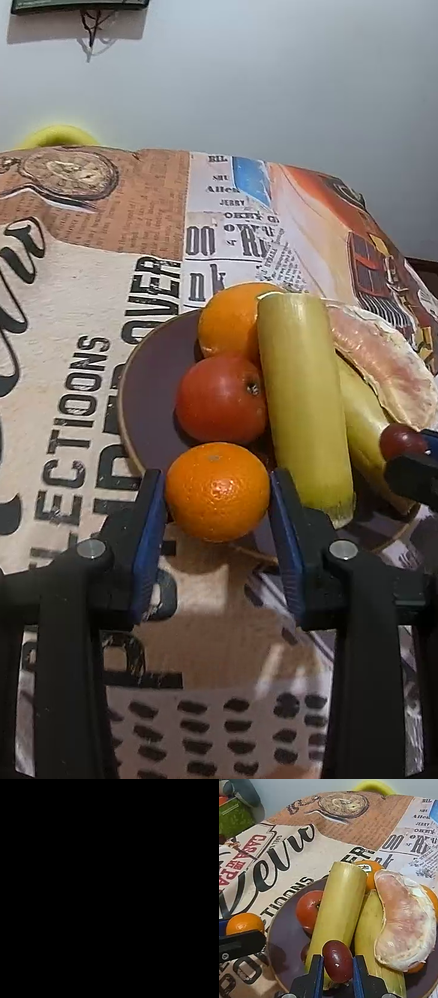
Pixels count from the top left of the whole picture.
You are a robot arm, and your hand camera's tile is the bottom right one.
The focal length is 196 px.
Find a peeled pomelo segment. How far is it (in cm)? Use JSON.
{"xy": [404, 922], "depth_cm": 14.6}
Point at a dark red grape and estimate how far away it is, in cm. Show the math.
Location: (337, 961)
Edge pixels: (334, 940), (343, 983)
Size in the image = sqrt((343 - 334)^2 + (983 - 940)^2) = 44 px
True size: about 2.8 cm
Depth = focal length * true size / size in the image = 196 * 2.8 / 44 = 12.5 cm
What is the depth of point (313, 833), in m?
0.378
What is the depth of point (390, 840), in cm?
35.8
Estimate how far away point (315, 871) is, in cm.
31.9
